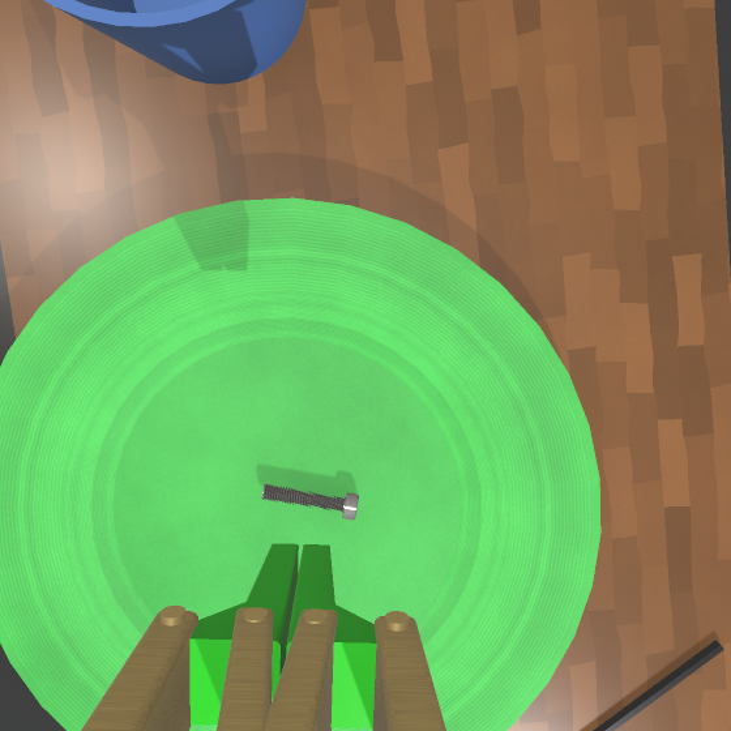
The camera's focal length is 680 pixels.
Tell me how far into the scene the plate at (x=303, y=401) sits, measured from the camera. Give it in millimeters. 244 millimeters
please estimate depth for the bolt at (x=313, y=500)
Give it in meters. 0.241 meters
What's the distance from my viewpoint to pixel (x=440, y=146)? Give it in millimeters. 240 millimeters
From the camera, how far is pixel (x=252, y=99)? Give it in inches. 9.4 inches
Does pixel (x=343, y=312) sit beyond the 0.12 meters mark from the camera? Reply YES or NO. YES
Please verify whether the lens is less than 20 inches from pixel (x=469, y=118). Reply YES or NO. YES
